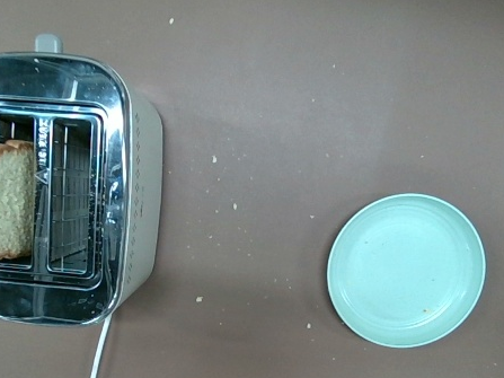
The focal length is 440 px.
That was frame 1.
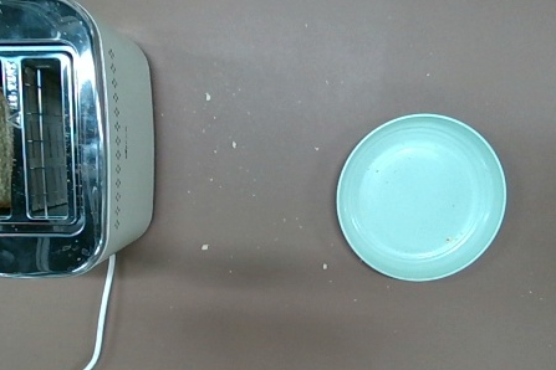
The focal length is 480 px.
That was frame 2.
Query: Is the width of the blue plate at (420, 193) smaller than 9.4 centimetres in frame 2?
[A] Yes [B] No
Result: B
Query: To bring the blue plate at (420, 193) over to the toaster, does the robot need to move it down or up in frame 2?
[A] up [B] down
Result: A
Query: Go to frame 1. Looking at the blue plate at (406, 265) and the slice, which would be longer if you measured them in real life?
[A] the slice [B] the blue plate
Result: B
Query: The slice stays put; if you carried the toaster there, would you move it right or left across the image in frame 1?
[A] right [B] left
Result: B
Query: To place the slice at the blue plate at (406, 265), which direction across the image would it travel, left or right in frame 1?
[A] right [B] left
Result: A
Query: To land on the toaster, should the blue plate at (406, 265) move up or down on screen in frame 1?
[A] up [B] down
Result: A
